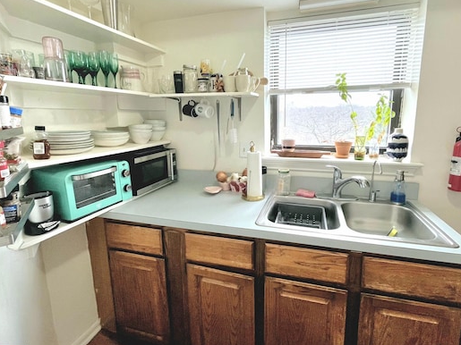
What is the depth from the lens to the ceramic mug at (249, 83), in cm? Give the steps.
Edge pixels: (235, 83), (260, 83)
Physical size across the line of sight ≈ 15.7 cm
Size in the image = 260 - 235 = 25 px
Focal length ≈ 240 px
Distance from the camera = focal length · physical size / size in the image = 240 · 15.7 / 25 = 150.7 cm
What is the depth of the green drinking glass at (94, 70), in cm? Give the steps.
Edge pixels: (92, 52), (94, 85)
Physical size across the line of sight ≈ 19.3 cm
Size in the image = √((94 - 92)² + (85 - 52)²) = 33 px
Distance from the camera = focal length · physical size / size in the image = 240 · 19.3 / 33 = 140.4 cm
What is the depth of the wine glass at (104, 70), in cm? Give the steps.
Edge pixels: (102, 50), (104, 86)
Physical size across the line of sight ≈ 21.8 cm
Size in the image = √((104 - 102)² + (86 - 50)²) = 36 px
Distance from the camera = focal length · physical size / size in the image = 240 · 21.8 / 36 = 145.3 cm
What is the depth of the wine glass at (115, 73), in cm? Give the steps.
Edge pixels: (114, 53), (115, 88)
Physical size across the line of sight ≈ 21.5 cm
Size in the image = √((115 - 114)² + (88 - 53)²) = 35 px
Distance from the camera = focal length · physical size / size in the image = 240 · 21.5 / 35 = 147.4 cm
